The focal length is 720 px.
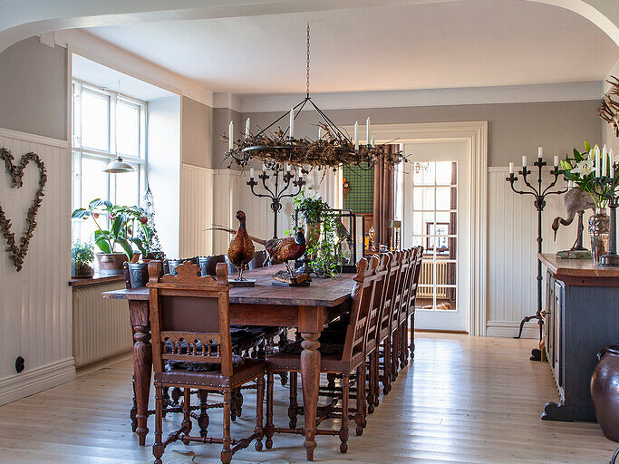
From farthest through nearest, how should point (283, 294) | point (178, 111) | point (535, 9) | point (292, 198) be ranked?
point (292, 198)
point (178, 111)
point (535, 9)
point (283, 294)

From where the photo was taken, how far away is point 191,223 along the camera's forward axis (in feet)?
25.1

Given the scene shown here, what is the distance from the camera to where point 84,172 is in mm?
6306

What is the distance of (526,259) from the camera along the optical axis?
306 inches

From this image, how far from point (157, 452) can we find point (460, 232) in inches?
212

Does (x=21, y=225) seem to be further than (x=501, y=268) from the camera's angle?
No

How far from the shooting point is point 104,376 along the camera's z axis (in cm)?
568

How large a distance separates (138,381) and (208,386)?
53 centimetres

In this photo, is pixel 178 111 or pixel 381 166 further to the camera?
pixel 381 166

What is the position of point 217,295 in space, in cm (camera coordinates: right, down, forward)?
(-44, 30, 340)

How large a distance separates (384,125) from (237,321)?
4815 mm

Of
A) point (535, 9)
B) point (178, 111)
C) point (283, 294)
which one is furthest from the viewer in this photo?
point (178, 111)

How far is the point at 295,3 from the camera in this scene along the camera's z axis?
364cm

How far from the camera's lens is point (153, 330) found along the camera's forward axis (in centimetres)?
350

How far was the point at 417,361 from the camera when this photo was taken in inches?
253

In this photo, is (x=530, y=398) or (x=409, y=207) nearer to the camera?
(x=530, y=398)

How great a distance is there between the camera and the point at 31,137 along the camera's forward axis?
199 inches

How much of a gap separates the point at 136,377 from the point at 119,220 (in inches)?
110

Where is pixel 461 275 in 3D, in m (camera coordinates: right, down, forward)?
(1.68, 0.49, 8.10)

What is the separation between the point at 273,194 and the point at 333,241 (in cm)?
313

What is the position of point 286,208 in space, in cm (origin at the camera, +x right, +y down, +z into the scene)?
(-27, -27, 842)

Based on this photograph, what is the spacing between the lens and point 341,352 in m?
3.98

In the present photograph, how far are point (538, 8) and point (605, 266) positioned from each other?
1.77 m
